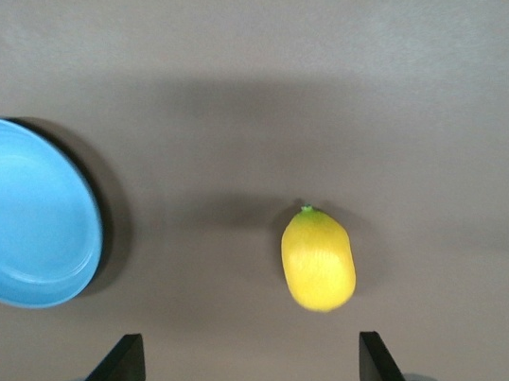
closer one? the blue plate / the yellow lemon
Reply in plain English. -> Looks like the yellow lemon.
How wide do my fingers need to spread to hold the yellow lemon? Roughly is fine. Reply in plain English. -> 6 cm, roughly.
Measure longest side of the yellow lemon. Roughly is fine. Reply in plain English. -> 9 cm or so.
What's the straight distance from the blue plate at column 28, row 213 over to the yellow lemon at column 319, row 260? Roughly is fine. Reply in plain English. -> Around 30 cm, point to point.
